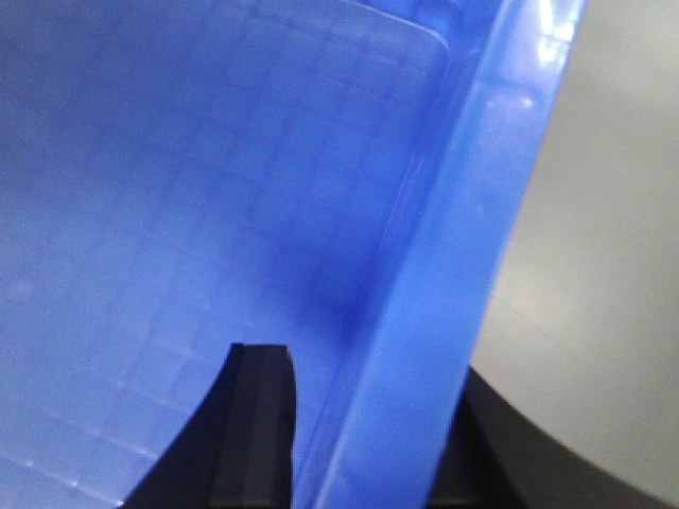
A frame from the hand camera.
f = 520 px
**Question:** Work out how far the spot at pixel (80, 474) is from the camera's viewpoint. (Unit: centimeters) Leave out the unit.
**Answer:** 23.0

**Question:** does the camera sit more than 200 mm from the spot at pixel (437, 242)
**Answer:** No.

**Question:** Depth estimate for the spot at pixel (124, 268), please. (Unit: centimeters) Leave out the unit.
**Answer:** 24.8

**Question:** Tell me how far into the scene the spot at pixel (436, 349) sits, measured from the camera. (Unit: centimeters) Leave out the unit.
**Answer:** 8.6

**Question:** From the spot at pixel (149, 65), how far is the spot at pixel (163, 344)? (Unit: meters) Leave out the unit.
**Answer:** 0.141

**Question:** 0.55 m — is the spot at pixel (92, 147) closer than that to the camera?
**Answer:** Yes.

